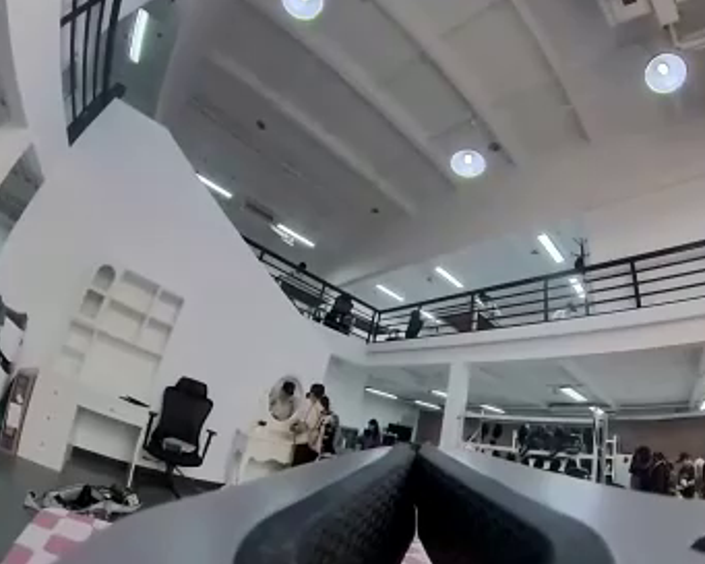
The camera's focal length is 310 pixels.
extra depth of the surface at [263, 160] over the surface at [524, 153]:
2.02 m
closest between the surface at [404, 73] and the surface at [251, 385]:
the surface at [251, 385]
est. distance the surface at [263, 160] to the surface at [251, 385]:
5.42 m
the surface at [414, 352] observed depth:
5.44 m
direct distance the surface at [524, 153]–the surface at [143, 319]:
6.39 m
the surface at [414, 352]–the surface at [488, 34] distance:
5.34 m
